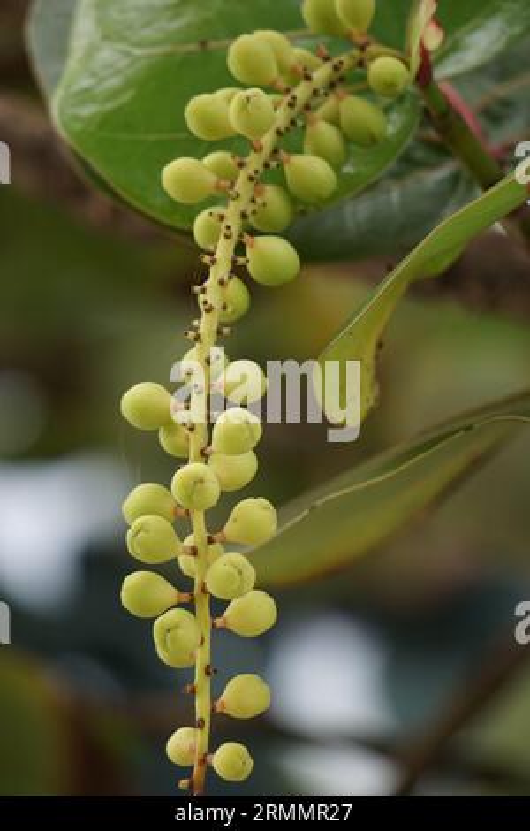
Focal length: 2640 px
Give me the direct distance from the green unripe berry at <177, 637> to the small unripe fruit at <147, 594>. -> 1.6cm
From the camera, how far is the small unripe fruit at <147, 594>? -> 64.5cm
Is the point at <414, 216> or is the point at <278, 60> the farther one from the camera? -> The point at <414, 216>
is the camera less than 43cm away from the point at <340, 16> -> No
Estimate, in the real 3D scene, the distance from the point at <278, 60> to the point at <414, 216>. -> 13.3cm
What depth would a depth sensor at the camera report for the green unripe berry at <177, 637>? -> 63.4cm
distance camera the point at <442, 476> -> 76.6cm
